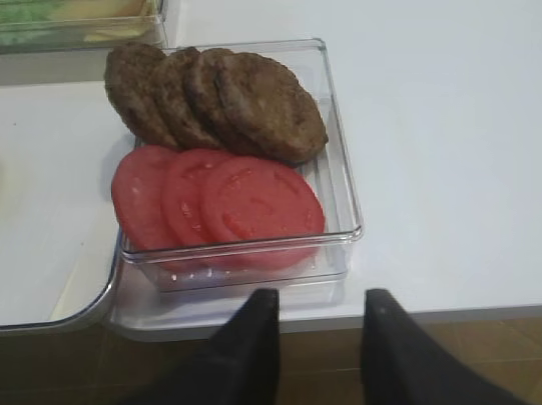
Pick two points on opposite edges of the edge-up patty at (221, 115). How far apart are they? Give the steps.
Physical size ≈ 7.5 cm
Opposite edges: (202, 52), (232, 151)
Size in the image = √((232 - 202)² + (151 - 52)²) = 103 px
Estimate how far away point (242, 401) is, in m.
0.073
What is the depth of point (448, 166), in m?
0.368
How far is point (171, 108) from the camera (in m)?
0.314
